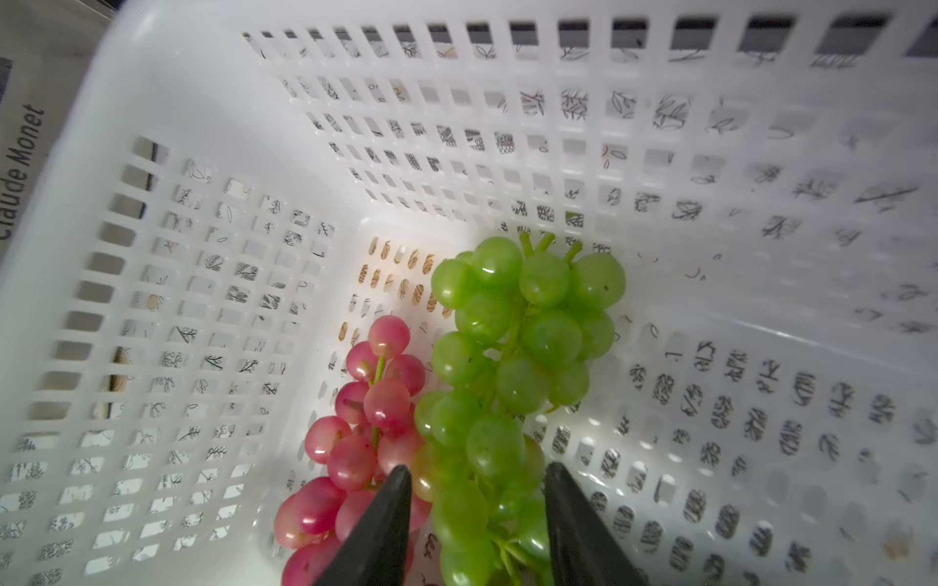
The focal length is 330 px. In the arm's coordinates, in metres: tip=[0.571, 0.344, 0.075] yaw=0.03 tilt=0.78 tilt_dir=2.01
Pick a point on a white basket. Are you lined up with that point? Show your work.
White basket: at (744, 167)
Going straight down, the gripper lands at: (481, 477)
Error right in the image ~ 0.070 m
Error up in the image ~ 0.071 m
Image right, in the arm's axes = (cos(yaw), sin(yaw)) = (cos(0.03), sin(0.03)) = (1.000, 0.030)
Image up, in the arm's axes = (-sin(yaw), cos(yaw)) = (-0.030, 1.000)
Move = error right * image right + error up * image up = 0.070 * (1.000, 0.030) + 0.071 * (-0.030, 1.000) = (0.068, 0.073) m
Goal = tip + move = (0.571, 0.344) + (0.068, 0.073) = (0.639, 0.417) m
Distance to move = sqrt(0.068**2 + 0.073**2) = 0.100 m
Lined up (within 0.02 m)? 0.100 >= 0.02, so no
